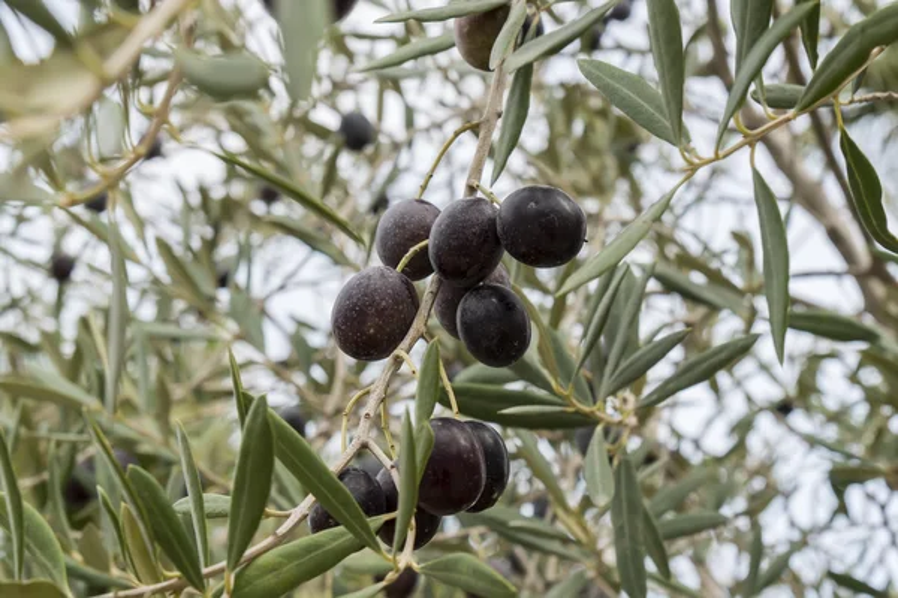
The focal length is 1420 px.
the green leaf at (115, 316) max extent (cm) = 5.3
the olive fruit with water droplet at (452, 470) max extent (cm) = 2.1
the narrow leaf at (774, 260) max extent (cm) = 4.7
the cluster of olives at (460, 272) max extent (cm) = 6.5
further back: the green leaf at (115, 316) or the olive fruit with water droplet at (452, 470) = green leaf
